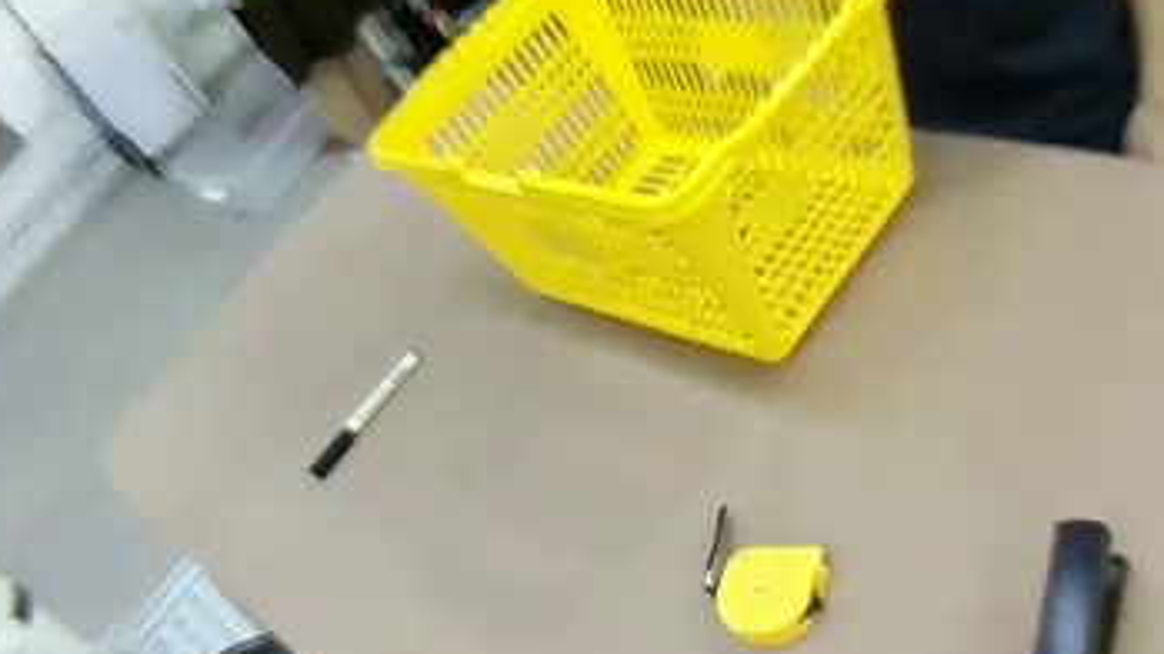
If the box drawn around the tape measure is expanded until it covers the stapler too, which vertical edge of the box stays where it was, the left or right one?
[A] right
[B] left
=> B
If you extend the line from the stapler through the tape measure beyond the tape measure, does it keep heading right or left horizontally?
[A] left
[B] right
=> A
